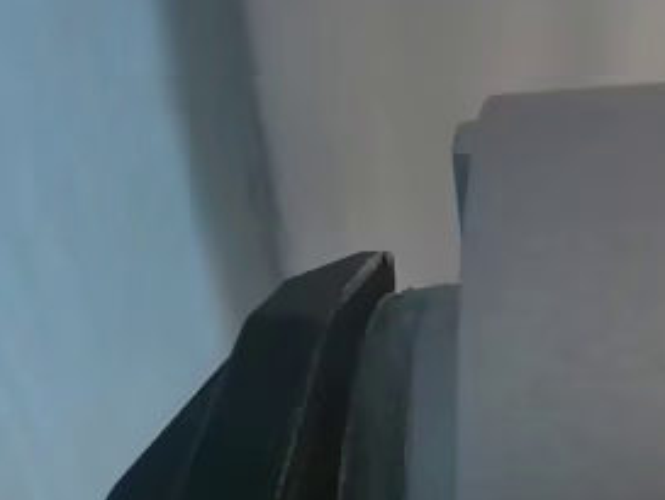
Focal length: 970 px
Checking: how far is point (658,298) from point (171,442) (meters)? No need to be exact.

0.04 meters

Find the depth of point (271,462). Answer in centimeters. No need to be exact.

7 centimeters

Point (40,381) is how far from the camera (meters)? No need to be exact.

0.27 meters

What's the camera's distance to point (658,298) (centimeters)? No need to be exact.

7 centimeters

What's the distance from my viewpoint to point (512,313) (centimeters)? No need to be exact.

7 centimeters

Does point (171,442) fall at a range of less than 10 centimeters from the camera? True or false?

True

